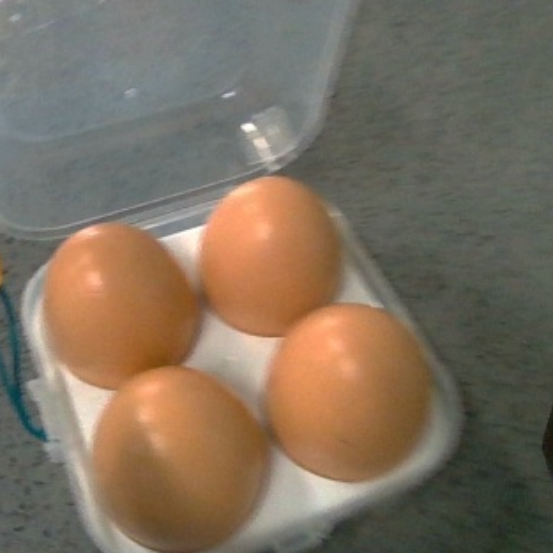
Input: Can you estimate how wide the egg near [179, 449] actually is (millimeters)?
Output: ~41 mm.
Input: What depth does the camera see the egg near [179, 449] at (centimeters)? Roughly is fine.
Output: ~15 cm.
